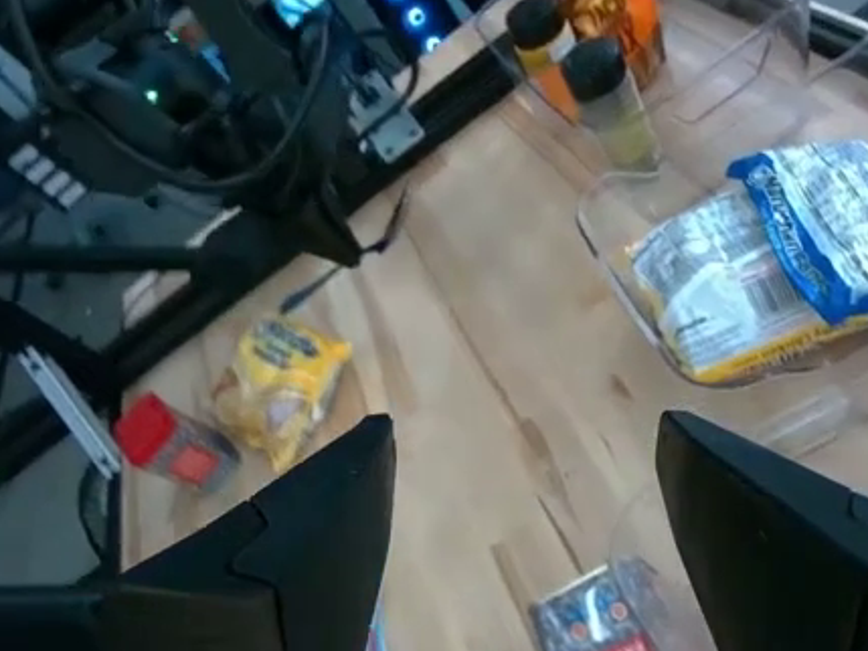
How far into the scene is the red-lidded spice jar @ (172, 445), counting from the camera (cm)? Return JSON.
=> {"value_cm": 52.4}
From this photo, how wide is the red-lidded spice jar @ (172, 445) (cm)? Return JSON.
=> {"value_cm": 4.8}
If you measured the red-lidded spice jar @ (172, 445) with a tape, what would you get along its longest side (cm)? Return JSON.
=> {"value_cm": 9.7}
